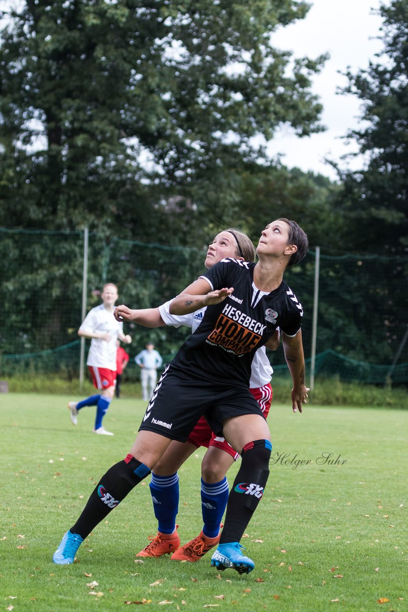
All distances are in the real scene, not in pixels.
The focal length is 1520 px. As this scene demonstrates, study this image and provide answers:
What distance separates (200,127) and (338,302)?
26.4 feet

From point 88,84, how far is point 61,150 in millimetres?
2048

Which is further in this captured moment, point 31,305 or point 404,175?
point 404,175

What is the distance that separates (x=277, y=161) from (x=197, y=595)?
46211mm

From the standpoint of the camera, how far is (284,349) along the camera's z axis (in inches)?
342

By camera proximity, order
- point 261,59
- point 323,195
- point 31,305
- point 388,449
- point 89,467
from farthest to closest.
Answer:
point 323,195
point 261,59
point 31,305
point 388,449
point 89,467

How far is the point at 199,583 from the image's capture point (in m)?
7.15

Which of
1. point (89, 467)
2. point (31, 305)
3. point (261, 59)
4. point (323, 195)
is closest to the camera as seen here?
point (89, 467)

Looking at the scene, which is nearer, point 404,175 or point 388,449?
point 388,449

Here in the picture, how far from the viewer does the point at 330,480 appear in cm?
1435

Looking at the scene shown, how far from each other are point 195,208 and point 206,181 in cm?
103

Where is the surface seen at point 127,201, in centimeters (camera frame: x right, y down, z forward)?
(-238, -325, 4712)

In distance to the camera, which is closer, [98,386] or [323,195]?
[98,386]

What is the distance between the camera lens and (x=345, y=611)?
6277 mm

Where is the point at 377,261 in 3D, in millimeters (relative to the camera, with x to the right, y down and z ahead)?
(4989, -1270, 43656)

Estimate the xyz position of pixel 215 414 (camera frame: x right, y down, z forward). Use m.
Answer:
(0.06, 0.55, 7.75)

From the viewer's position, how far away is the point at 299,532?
9.70m

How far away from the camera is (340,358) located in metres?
41.8

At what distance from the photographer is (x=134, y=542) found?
29.4 feet

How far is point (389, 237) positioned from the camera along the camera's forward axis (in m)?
51.0

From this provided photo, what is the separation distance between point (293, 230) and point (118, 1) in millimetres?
35612

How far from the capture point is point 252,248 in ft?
29.6

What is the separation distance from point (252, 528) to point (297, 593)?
309 cm
